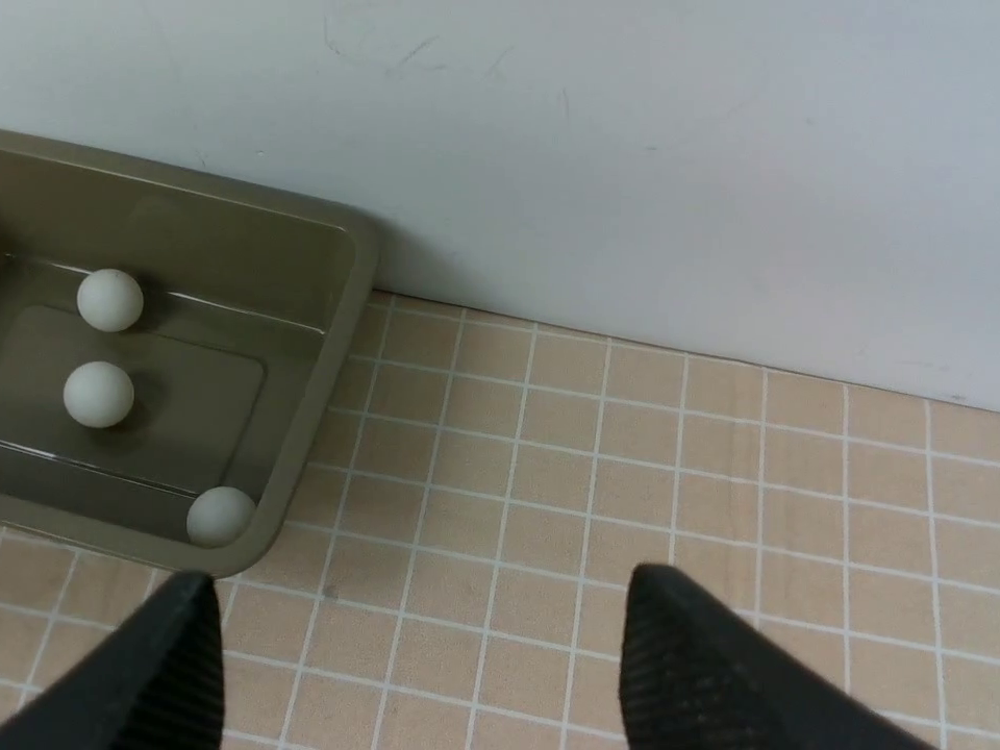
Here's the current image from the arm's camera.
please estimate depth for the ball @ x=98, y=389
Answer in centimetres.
55.8
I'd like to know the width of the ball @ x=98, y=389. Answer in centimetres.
4.1
